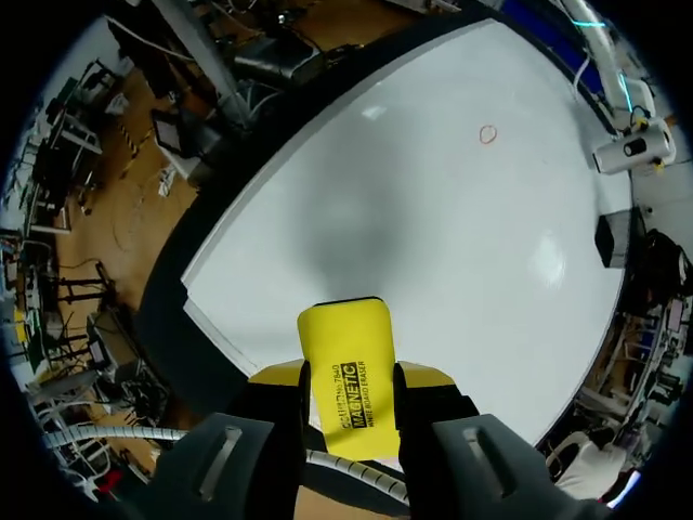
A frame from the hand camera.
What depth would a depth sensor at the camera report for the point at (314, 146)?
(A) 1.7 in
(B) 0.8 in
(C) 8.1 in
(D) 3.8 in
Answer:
C
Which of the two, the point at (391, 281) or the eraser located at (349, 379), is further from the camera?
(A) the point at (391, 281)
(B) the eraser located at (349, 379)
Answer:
A
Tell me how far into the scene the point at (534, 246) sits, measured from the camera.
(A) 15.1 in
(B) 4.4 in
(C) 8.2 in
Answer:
C
